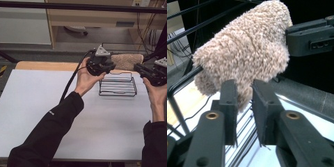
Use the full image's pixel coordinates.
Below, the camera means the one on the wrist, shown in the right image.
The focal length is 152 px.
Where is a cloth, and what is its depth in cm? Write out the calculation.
Pixel: (248, 52)
Opposite edges: (223, 28), (271, 78)
Apparent size = √((271 − 223)² + (78 − 28)²) = 69 px
Real size ≈ 6.8 cm
Distance from the camera = focal length × real size ÷ apparent size = 152 × 6.8 ÷ 69 = 15.0 cm
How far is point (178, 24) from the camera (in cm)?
146.2
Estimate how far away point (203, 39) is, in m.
1.325
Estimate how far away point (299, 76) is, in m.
1.267
